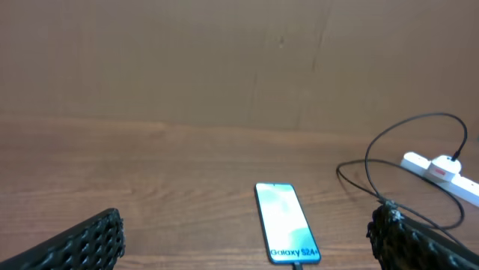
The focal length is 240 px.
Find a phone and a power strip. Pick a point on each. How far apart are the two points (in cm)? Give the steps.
Phone: at (292, 246), depth ≈ 35.1 cm
Power strip: at (439, 169), depth ≈ 53.2 cm
Difference in the image plane ≈ 37.5 cm
Depth difference = 53.2 - 35.1 = 18.1 cm
Distance = √(difference in the image plane² + depth difference²) = √(37.5² + 18.1²) = 41.6 cm
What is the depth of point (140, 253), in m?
0.319
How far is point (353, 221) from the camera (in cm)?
42.2
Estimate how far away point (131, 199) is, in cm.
39.6
